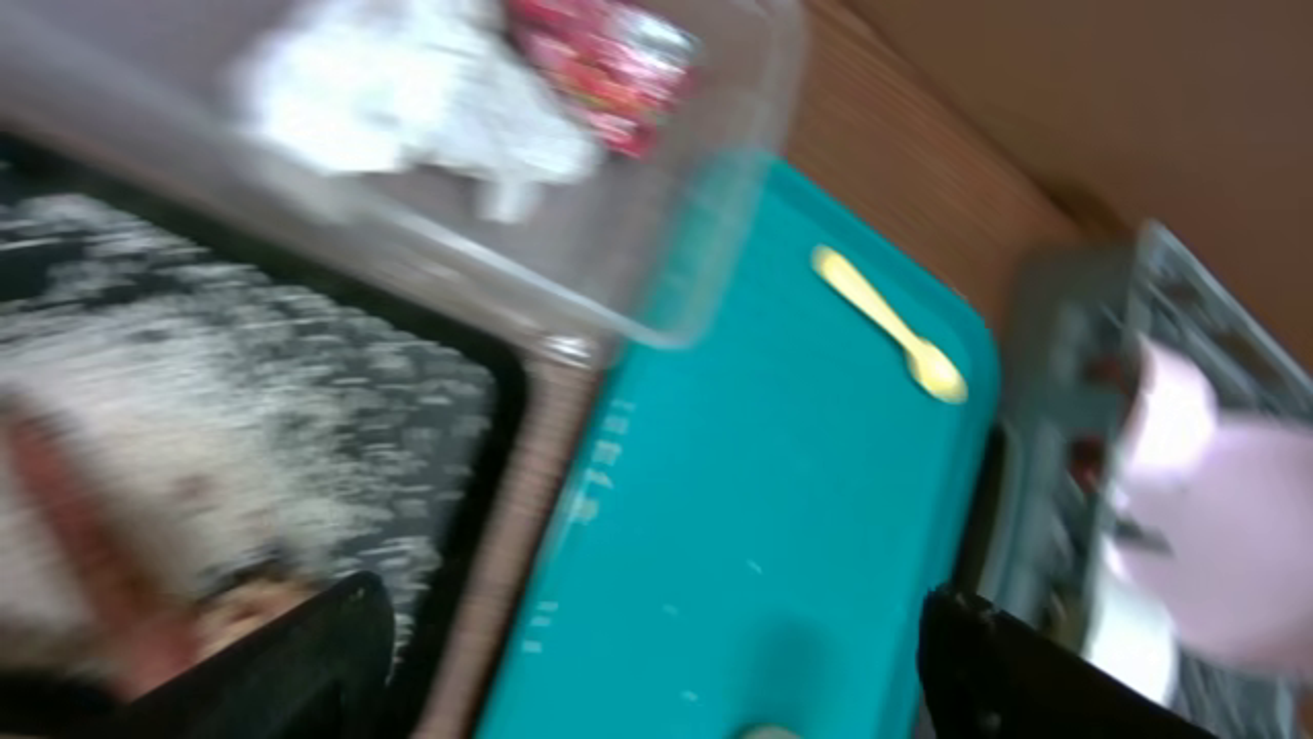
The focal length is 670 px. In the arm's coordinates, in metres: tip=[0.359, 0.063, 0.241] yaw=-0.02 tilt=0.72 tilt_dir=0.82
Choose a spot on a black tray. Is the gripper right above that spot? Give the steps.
Black tray: pixel (48, 173)
Where the gripper would land: (385, 469)
Gap right in the image ≈ -0.124 m
Gap up in the image ≈ 0.117 m
Image right, in the arm's axes = (cos(yaw), sin(yaw)) = (cos(-0.02), sin(-0.02)) = (1.000, -0.020)
Image up, in the arm's axes = (-sin(yaw), cos(yaw)) = (0.020, 1.000)
Move = gap right × image right + gap up × image up = -0.124 × (1.000, -0.020) + 0.117 × (0.020, 1.000) = (-0.122, 0.119) m
Target = tip + move = (0.359, 0.063) + (-0.122, 0.119) = (0.237, 0.182) m
Length of the move = √((-0.122)² + 0.119²) = 0.170 m
Lined up (within 0.02 m)? 0.170 ≥ 0.02, so no
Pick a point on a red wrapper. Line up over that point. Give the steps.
Red wrapper: pixel (612, 54)
Where the gripper would land: (385, 469)
Gap right in the image ≈ 0.098 m
Gap up in the image ≈ 0.212 m
Image right, in the arm's axes = (cos(yaw), sin(yaw)) = (cos(-0.02), sin(-0.02)) = (1.000, -0.020)
Image up, in the arm's axes = (-sin(yaw), cos(yaw)) = (0.020, 1.000)
Move = gap right × image right + gap up × image up = 0.098 × (1.000, -0.020) + 0.212 × (0.020, 1.000) = (0.102, 0.210) m
Target = tip + move = (0.359, 0.063) + (0.102, 0.210) = (0.461, 0.273) m
Length of the move = √(0.102² + 0.210²) = 0.233 m
Lined up to begin with (within 0.02 m)? 0.233 ≥ 0.02, so no
